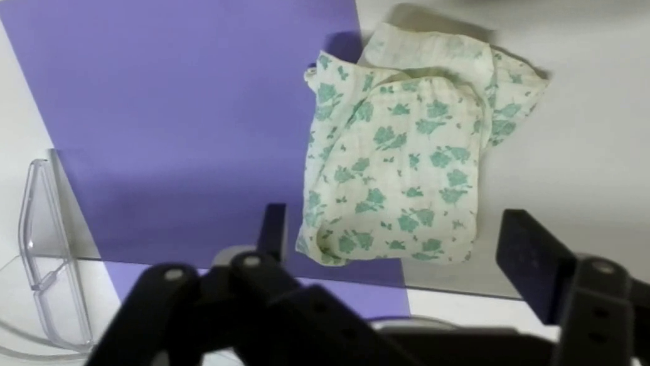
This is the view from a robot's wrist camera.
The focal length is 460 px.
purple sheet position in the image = (177, 104)
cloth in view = Yes.
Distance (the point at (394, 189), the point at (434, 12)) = 12.5cm.
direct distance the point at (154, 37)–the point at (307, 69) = 11.5cm.
